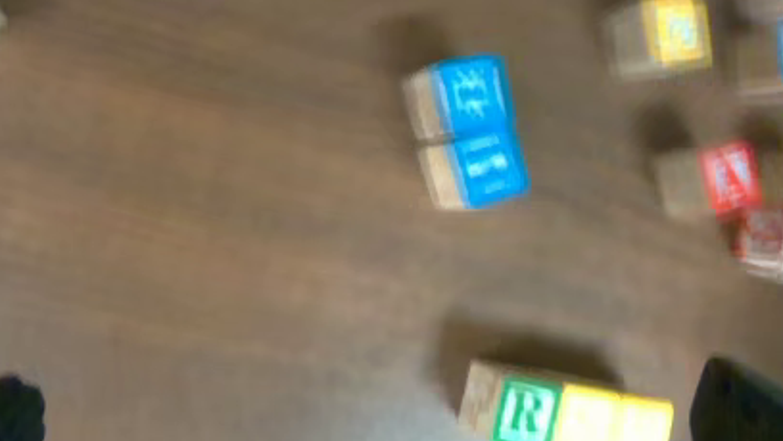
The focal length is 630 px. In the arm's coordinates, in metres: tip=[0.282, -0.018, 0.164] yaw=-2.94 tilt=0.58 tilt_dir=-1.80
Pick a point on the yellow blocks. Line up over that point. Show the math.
Yellow blocks: at (615, 428)
Going straight down, the gripper lands at: (234, 292)
Gap right in the picture ~ 0.169 m
Gap up in the picture ~ -0.061 m
Picture right, in the arm's axes = (cos(yaw), sin(yaw)) = (cos(-2.94), sin(-2.94)) = (-0.980, -0.200)
Picture up, in the arm's axes = (-sin(yaw), cos(yaw)) = (0.200, -0.980)
Move = gap right * picture right + gap up * picture up = 0.169 * (-0.980, -0.200) + (-0.061) * (0.200, -0.980) = (-0.178, 0.026) m
Goal = tip + move = (0.282, -0.018) + (-0.178, 0.026) = (0.104, 0.008) m
Distance to move = sqrt((-0.178)**2 + 0.026**2) = 0.180 m
Lined up to begin with (within 0.02 m)? 0.180 >= 0.02, so no
